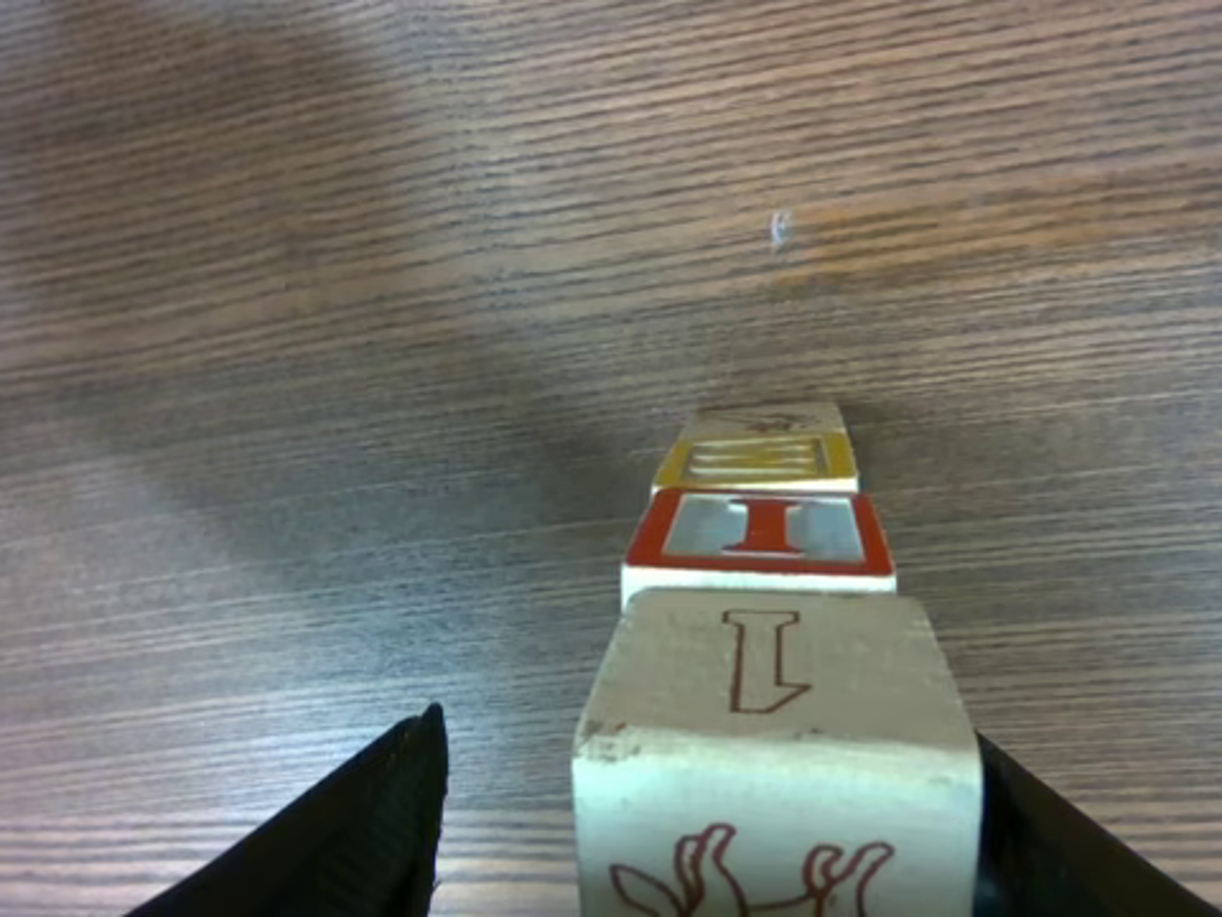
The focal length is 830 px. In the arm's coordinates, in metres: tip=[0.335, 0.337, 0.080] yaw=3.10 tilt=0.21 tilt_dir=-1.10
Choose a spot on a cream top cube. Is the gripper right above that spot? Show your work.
Cream top cube: at (770, 727)
Spot straight below the gripper: (730, 517)
Error right in the picture ≈ 0.010 m
Error up in the picture ≈ 0.021 m (as if seen from straight overhead; perspective puts the point's pixel below the landing spot)
Picture right, in the arm's axes = (cos(yaw), sin(yaw)) = (cos(3.10), sin(3.10)) = (-0.999, 0.042)
Picture up, in the arm's axes = (-sin(yaw), cos(yaw)) = (-0.042, -0.999)
Move = error right × picture right + error up × picture up = 0.010 × (-0.999, 0.042) + 0.021 × (-0.042, -0.999) = (-0.011, -0.021) m
Goal = tip + move = (0.335, 0.337) + (-0.011, -0.021) = (0.324, 0.316) m
Distance to move = √((-0.011)² + (-0.021)²) = 0.024 m
Lined up (within 0.02 m)? 0.024 ≥ 0.02, so no
